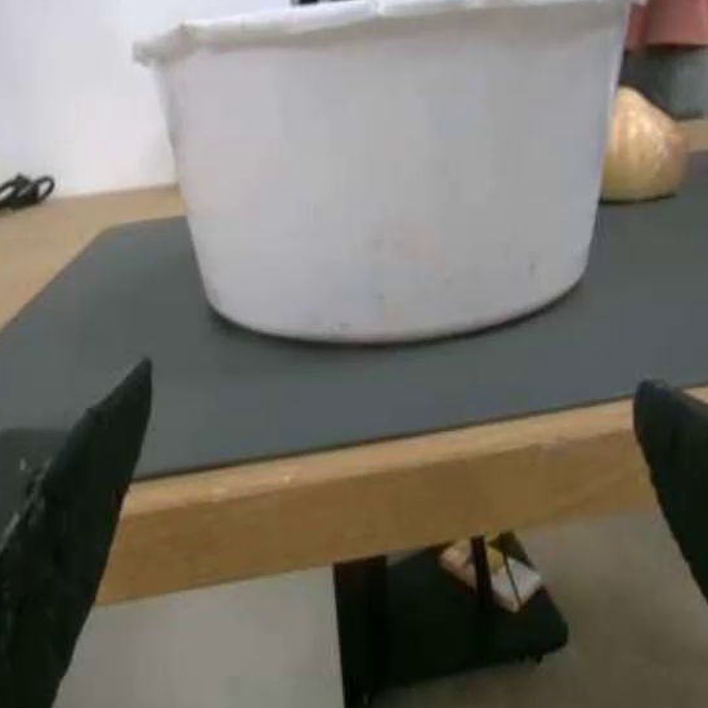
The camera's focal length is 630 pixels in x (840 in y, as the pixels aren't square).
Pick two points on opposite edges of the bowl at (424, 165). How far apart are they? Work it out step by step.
Real size ≈ 17.6 cm
Edges: (182, 191), (606, 146)
Size in the image = √((606 − 182)² + (191 − 146)²) = 426 px
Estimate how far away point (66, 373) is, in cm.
26.1
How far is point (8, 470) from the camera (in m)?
0.095
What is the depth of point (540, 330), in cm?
24.9
